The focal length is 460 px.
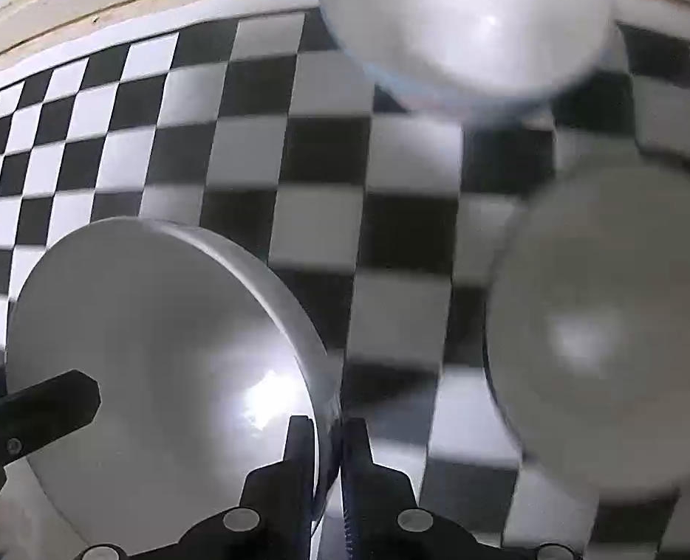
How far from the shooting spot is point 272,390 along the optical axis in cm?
14.7

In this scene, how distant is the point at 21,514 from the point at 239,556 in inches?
11.82

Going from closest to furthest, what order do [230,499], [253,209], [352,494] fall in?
[352,494] → [230,499] → [253,209]

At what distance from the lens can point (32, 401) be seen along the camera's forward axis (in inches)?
4.48

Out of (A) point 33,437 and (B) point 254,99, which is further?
(B) point 254,99

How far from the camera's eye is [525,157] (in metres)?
0.189

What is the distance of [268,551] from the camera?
0.214 ft

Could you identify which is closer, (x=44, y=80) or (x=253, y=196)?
(x=253, y=196)

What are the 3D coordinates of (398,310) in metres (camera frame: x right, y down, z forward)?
(0.023, 0.013, 0.198)

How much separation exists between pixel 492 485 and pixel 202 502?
0.123 meters

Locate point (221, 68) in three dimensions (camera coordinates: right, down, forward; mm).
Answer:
(-69, -122, 235)

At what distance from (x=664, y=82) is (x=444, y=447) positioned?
0.211 metres

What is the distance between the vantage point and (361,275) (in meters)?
0.204

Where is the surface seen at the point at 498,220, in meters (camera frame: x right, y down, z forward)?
(0.067, -0.027, 0.190)

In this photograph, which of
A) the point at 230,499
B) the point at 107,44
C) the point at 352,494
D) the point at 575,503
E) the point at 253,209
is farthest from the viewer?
the point at 107,44

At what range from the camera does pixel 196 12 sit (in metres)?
0.245

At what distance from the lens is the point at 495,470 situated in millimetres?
180

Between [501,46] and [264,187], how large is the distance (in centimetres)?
13.7

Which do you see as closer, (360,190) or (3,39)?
(360,190)

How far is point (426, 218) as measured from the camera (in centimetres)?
19.9

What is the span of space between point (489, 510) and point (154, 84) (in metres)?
0.298

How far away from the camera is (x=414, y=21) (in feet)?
0.674

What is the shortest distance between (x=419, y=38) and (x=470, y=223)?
0.100 meters
